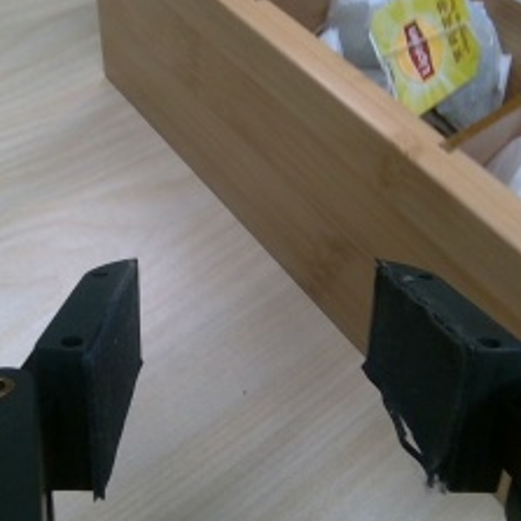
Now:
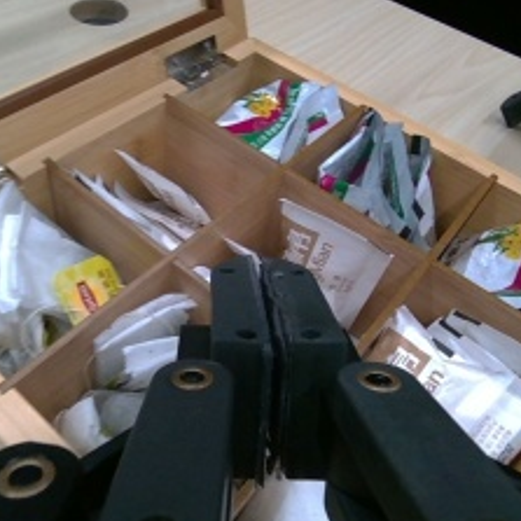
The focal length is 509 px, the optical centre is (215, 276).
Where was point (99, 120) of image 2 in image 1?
out of view
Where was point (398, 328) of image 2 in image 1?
out of view
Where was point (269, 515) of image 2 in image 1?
[514, 164]
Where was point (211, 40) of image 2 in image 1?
out of view
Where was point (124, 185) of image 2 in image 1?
out of view
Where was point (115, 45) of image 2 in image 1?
out of view
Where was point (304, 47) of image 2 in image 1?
out of view
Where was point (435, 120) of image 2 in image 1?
out of view
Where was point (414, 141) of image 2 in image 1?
out of view
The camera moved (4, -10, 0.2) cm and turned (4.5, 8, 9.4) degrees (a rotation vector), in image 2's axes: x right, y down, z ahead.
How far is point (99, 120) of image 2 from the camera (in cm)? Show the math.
Same point in image 1: out of view, so can't triangulate
Depth by eye ≈ 22.7 cm
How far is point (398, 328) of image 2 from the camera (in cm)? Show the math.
Same point in image 1: out of view, so can't triangulate
Depth by eye ≈ 19.0 cm
